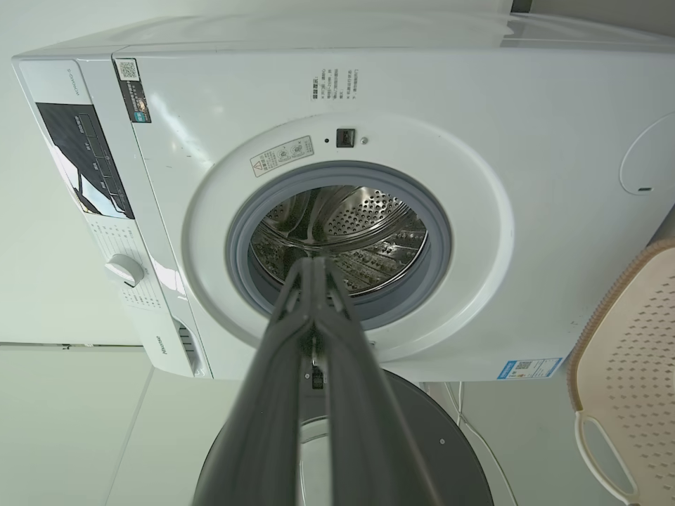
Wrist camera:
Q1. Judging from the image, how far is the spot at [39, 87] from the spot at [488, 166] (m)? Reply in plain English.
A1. 0.528 m

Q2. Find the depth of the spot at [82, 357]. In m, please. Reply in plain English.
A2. 1.291 m or so.

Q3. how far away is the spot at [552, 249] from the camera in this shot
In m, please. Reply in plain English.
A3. About 0.525 m.

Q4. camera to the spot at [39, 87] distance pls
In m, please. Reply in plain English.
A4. Close to 0.355 m.

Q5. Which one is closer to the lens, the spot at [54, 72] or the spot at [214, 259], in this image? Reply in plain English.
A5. Going with the spot at [54, 72].

